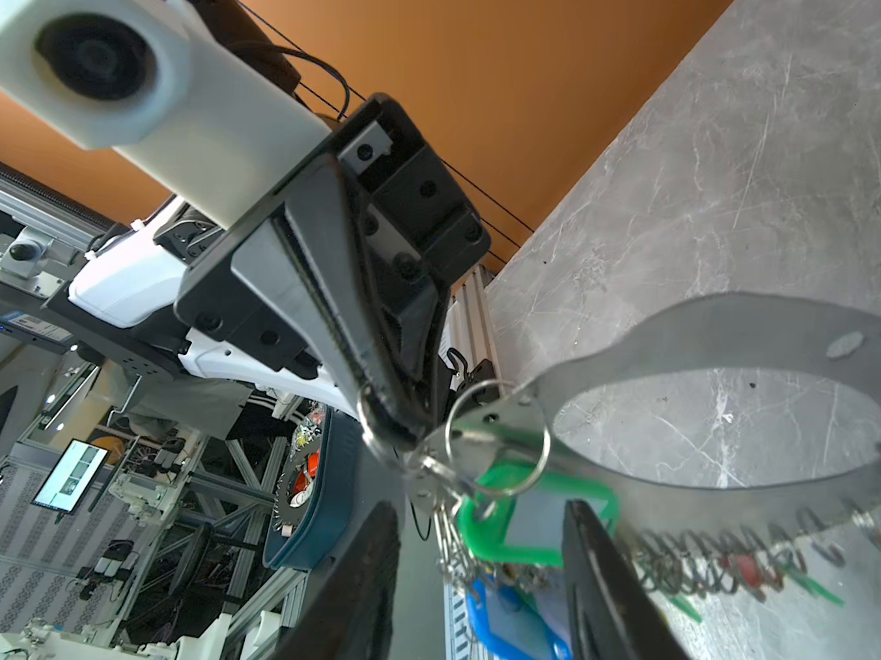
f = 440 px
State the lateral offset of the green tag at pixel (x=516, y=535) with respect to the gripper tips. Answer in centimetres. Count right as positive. 1.0
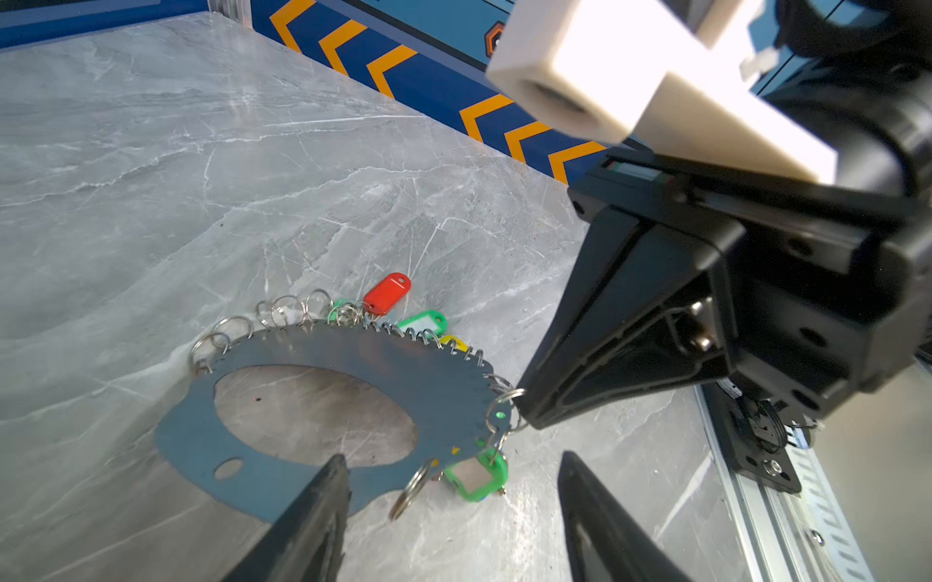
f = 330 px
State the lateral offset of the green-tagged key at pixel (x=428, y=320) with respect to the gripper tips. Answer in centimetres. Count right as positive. -1.8
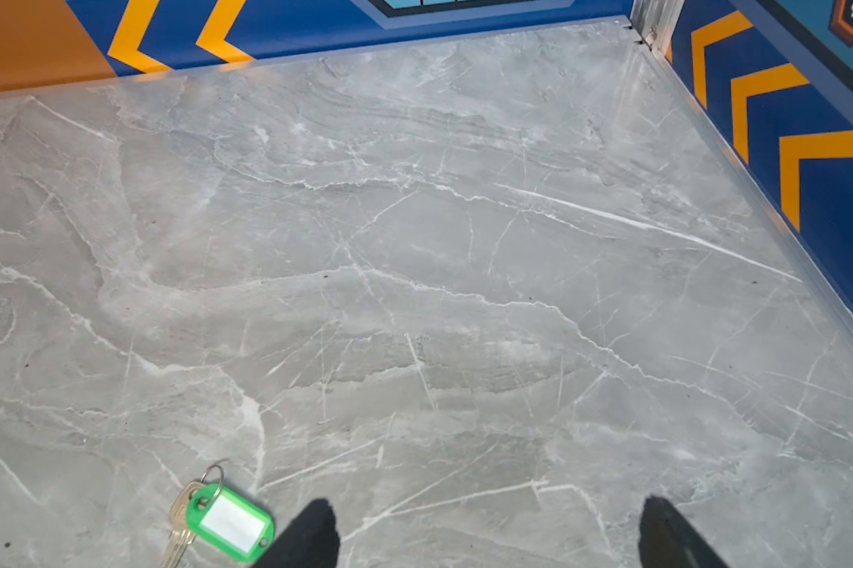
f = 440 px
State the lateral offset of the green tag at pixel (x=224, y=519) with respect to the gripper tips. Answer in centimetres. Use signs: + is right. -13.5
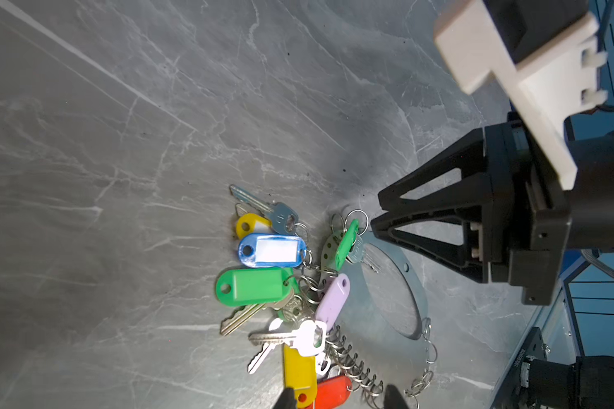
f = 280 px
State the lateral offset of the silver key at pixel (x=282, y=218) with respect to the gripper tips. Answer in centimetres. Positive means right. -4.1
